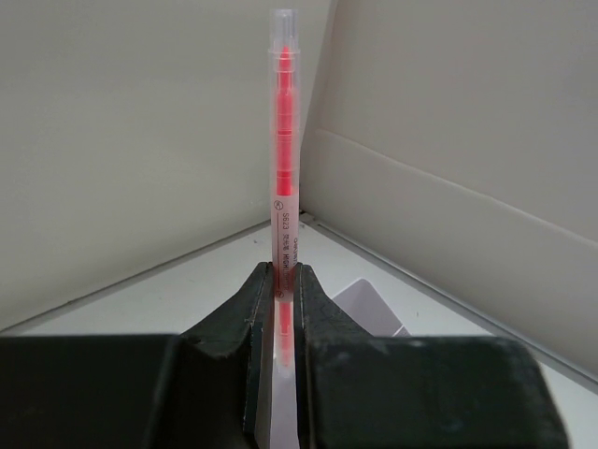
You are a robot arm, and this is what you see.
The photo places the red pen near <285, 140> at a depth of 114 mm.
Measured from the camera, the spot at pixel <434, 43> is 481 mm away.
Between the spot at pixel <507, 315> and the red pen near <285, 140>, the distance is 544 mm.
